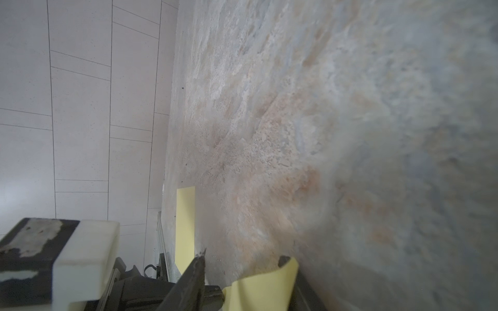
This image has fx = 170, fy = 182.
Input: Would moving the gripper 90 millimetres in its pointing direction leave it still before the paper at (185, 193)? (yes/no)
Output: Yes
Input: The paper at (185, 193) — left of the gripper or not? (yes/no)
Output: Yes
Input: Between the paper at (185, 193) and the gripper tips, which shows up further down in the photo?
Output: The gripper tips
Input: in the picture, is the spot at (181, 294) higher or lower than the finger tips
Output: Lower
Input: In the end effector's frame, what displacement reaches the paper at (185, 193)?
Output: 104 millimetres left / 100 millimetres down / 202 millimetres forward
